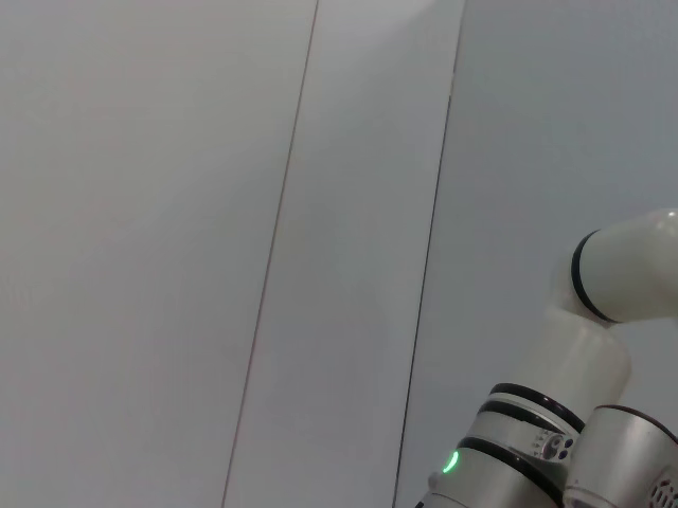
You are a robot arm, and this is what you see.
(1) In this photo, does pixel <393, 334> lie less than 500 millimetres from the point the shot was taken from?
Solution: no
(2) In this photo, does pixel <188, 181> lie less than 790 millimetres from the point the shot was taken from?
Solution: yes
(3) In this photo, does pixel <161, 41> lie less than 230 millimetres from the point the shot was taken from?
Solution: no
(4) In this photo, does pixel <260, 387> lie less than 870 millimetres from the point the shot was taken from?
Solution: yes
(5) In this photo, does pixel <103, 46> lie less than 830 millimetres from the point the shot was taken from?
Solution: yes
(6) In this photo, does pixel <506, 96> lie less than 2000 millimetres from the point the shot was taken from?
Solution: yes
